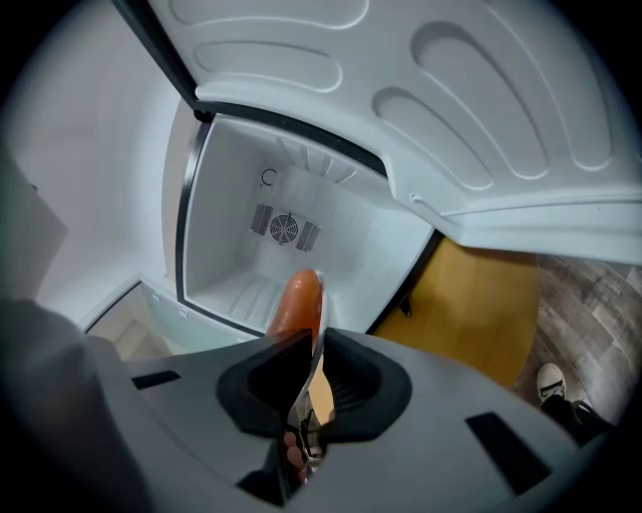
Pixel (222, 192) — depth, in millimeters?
Roughly 265mm from the viewpoint.
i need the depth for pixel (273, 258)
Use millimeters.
Looks like 461mm.
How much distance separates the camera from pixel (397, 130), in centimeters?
Estimated at 10.5cm.
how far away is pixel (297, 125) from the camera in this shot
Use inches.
5.2in or so.
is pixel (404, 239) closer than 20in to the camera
Yes
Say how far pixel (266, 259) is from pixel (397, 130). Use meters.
They're about 0.447m apart.
